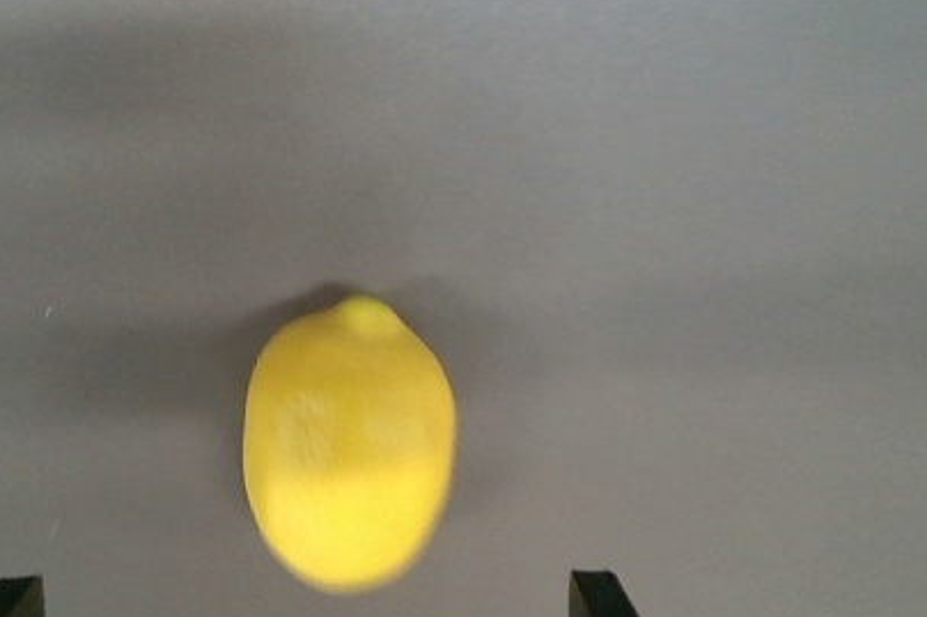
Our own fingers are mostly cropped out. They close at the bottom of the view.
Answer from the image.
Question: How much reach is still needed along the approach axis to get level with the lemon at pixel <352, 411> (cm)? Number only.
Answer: 8.0

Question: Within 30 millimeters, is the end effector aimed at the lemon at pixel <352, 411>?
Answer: yes

